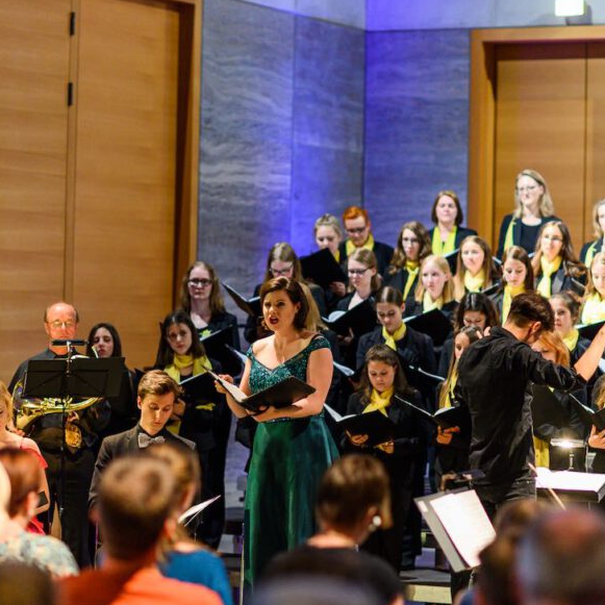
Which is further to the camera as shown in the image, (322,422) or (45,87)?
(45,87)

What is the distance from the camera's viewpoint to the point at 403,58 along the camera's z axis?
1937 centimetres

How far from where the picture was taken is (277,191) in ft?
59.0

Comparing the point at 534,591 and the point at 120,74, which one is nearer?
the point at 534,591

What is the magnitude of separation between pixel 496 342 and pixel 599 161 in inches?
389

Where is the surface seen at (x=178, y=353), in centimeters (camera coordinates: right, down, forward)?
(-70, 29, 1353)

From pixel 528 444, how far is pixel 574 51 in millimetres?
9968

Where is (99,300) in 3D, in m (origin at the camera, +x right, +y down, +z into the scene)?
(-1.40, -0.01, 16.50)

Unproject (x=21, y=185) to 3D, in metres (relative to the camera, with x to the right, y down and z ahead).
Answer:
(-1.85, -0.77, 15.76)

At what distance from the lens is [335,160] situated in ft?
62.5

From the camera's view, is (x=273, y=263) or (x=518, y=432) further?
(x=273, y=263)

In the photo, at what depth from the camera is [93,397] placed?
10.9 meters

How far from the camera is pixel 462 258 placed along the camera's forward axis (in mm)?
15128

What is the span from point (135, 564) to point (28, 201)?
11461 mm

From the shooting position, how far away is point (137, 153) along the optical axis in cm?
1698

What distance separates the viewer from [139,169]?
17.0 meters

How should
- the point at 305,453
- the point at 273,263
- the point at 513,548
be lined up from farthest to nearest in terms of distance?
the point at 273,263 > the point at 305,453 > the point at 513,548

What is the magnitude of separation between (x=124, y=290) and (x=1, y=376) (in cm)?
162

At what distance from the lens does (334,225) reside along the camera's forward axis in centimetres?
1658

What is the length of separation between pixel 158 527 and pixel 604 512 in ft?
21.1

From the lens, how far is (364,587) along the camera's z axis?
184 inches

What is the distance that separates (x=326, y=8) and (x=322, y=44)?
0.31m

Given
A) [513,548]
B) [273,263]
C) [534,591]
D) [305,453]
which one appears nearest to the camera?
[534,591]
